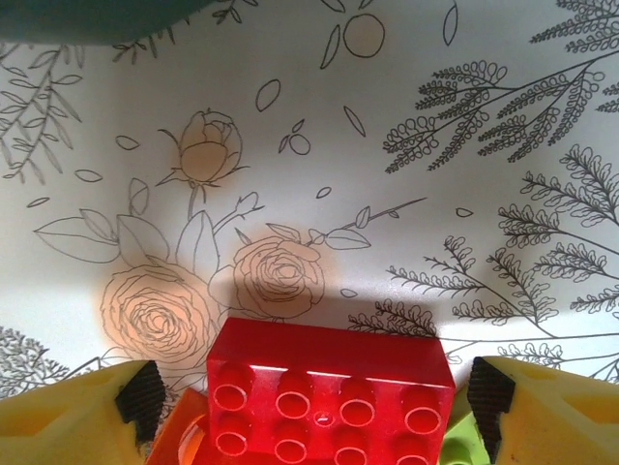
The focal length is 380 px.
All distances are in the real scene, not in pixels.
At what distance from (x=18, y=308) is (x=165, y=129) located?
81 millimetres

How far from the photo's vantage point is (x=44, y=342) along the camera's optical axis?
0.125 m

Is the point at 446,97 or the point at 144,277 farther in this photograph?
the point at 144,277

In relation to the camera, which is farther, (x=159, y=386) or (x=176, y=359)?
(x=176, y=359)

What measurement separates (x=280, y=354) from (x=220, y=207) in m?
0.042

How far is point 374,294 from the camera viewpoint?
0.106 meters

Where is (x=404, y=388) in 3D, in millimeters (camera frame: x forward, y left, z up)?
(94, -23, -39)

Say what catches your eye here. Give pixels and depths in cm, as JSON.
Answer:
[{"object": "red brick", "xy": [329, 403], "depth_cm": 9.7}]

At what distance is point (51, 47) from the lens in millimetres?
92

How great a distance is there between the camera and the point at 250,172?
9.8 centimetres

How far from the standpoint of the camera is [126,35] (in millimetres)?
89

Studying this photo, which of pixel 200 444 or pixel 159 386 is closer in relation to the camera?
pixel 159 386

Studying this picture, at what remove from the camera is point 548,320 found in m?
0.104

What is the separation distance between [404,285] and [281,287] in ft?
0.113

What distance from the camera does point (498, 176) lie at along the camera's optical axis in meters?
0.092

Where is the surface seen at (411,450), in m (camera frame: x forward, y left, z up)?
(0.097, -0.026, -0.057)

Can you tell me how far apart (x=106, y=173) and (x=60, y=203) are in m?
0.018

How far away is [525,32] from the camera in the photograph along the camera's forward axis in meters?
0.081
